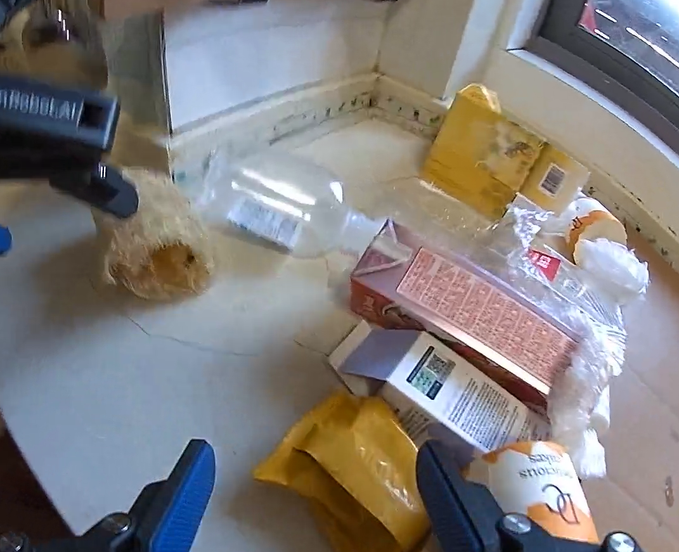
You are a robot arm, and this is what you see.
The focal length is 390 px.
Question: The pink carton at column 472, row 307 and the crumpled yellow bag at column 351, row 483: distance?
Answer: About 9 cm

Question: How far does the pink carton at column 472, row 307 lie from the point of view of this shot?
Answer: About 17 cm

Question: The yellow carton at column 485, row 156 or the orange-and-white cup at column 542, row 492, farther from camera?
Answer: The yellow carton

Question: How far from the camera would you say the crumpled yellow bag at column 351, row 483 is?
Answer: About 13 cm

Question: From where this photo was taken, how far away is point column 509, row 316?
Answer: About 17 cm

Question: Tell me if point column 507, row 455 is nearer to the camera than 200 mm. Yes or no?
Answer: Yes

